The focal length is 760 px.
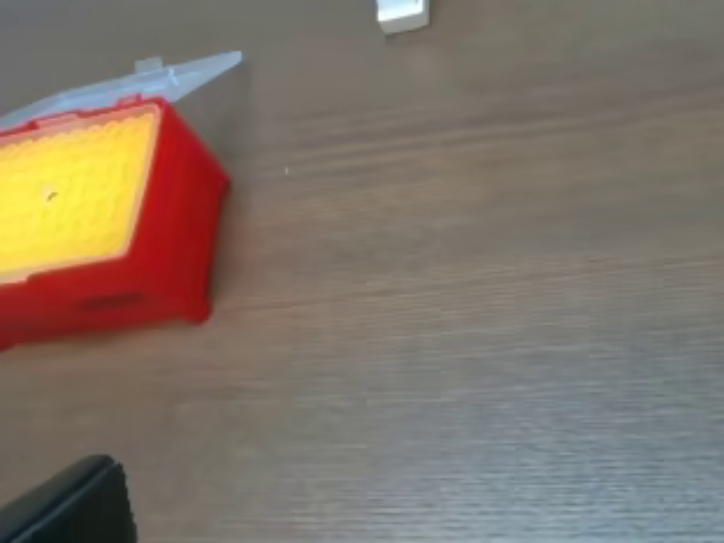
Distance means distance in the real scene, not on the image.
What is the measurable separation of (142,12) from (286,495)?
33.2cm

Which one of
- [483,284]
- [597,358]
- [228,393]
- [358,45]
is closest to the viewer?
[597,358]

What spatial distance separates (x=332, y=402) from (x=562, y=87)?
0.17 meters

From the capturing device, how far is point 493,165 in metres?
0.33

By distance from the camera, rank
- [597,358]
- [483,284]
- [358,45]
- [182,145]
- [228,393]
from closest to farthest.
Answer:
[597,358] → [483,284] → [228,393] → [182,145] → [358,45]

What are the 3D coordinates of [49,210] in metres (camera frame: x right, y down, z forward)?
(-0.131, -0.026, 0.334)

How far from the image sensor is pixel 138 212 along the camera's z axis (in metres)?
0.31

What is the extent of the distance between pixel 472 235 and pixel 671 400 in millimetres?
105

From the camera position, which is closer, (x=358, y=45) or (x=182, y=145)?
(x=182, y=145)

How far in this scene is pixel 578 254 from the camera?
29.7cm

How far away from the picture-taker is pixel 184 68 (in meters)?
0.43

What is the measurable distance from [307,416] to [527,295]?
10.0 cm

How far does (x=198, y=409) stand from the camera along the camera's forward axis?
328 millimetres

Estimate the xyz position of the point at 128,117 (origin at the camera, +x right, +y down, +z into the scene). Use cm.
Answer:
(-10.3, -6.9, 34.7)

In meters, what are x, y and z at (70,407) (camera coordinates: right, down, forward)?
(-0.128, 0.060, 0.354)

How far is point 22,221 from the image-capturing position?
33.6 cm

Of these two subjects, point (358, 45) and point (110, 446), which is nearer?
point (110, 446)

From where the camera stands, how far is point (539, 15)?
366mm

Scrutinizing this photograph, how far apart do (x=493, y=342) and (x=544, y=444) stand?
44mm

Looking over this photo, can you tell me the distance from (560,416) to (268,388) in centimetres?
12.0

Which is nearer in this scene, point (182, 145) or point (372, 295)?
point (372, 295)

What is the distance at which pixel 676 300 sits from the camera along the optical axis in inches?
10.76

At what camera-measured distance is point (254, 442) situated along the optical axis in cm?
31.1
